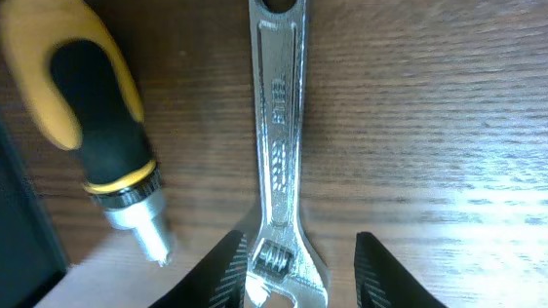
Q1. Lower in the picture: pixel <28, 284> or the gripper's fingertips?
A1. In the picture, pixel <28, 284> appears lower than the gripper's fingertips.

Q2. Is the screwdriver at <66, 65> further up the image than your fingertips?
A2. Yes.

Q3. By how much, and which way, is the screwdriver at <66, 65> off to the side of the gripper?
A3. 6.9 cm to the left.

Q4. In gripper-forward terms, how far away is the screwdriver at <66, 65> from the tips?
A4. 2.0 cm.

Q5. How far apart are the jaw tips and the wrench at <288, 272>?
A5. 5.1 cm, roughly.

